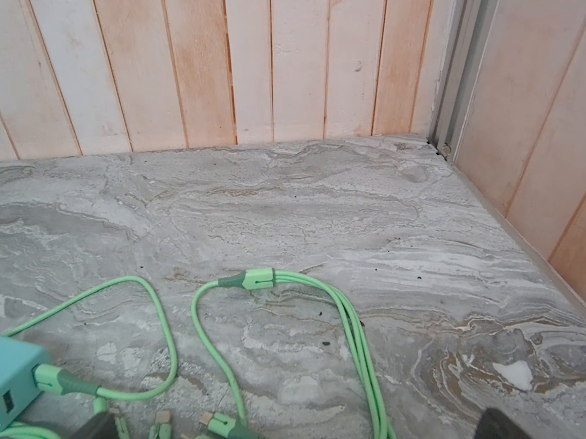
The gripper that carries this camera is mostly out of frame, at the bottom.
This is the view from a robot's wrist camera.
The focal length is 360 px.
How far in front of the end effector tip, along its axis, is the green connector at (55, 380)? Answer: 81mm along the approach axis.
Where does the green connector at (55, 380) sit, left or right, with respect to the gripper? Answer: The answer is left.
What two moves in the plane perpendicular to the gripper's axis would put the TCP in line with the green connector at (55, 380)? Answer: Go 127mm left and 75mm down.
